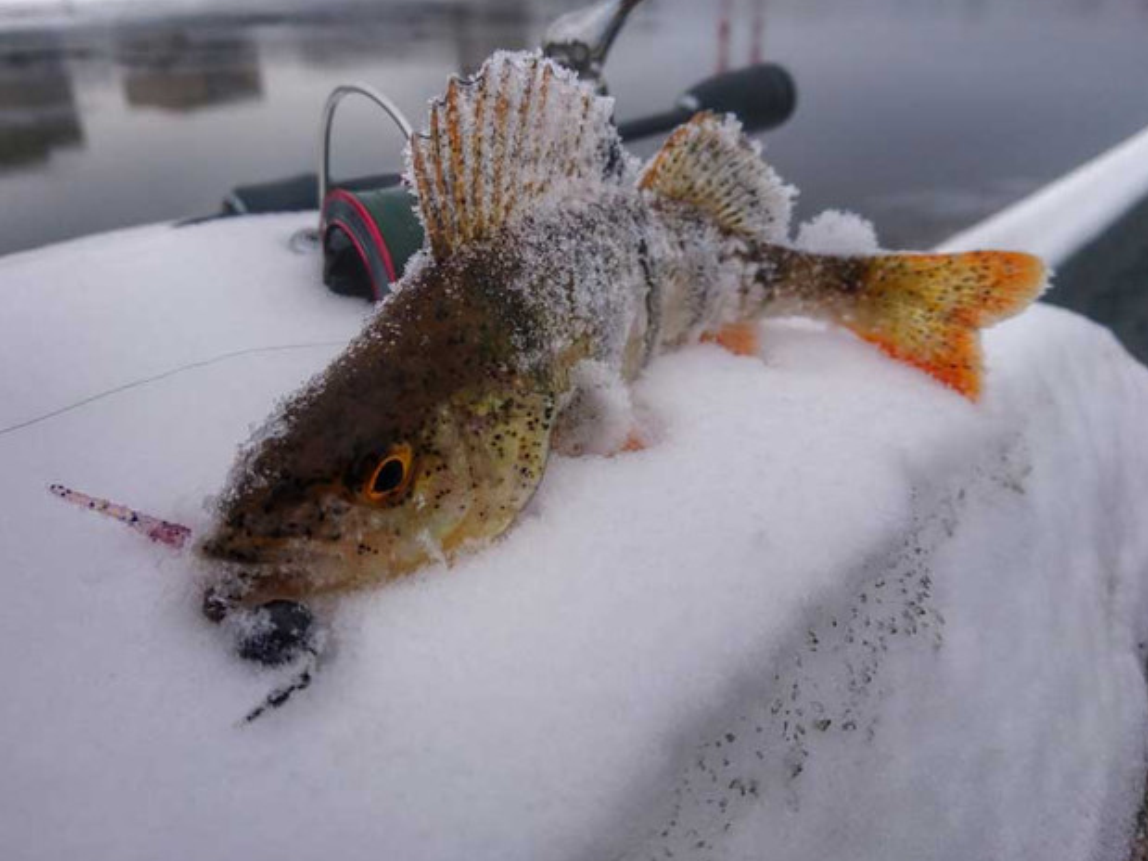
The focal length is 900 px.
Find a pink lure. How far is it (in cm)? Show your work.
Pixel: (128, 518)
Edge pixels: (51, 487), (188, 540)
Size in the image = sqrt((188 - 51)^2 + (540 - 487)^2) = 147 px
True size ≈ 2.0 cm
Distance from the camera = focal length * true size / size in the image = 900 * 2.0 / 147 = 12.2 cm
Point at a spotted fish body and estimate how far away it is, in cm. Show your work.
Pixel: (553, 329)
Edge pixels: (204, 544), (1020, 255)
Size in the image = sqrt((1020 - 204)^2 + (544 - 255)^2) = 866 px
True size ≈ 13.6 cm
Distance from the camera = focal length * true size / size in the image = 900 * 13.6 / 866 = 14.1 cm
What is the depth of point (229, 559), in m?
0.11
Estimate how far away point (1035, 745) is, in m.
0.15
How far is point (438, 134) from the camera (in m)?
0.14
